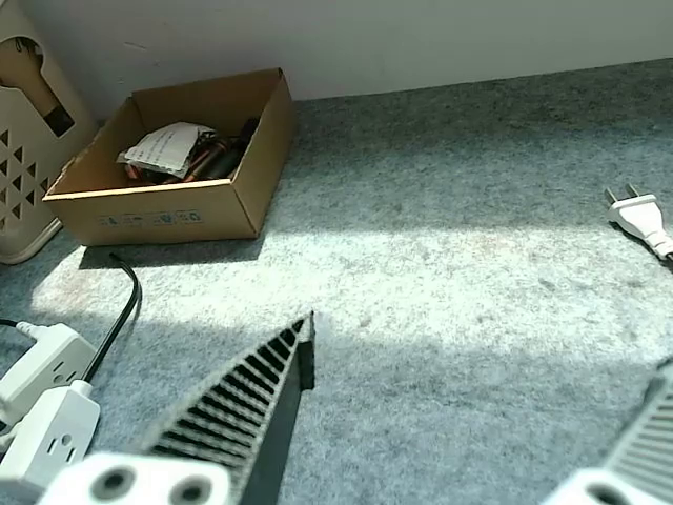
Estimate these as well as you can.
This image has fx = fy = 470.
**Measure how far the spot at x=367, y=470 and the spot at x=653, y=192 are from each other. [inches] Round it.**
9 inches

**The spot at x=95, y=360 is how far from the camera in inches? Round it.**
11 inches

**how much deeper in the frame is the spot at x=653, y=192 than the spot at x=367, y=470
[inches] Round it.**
3 inches

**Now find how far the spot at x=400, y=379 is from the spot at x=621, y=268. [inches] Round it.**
5 inches

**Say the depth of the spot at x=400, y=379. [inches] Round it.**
9 inches

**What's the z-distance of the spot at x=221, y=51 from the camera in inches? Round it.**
17 inches

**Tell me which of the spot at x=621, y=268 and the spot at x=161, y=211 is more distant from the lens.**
the spot at x=161, y=211

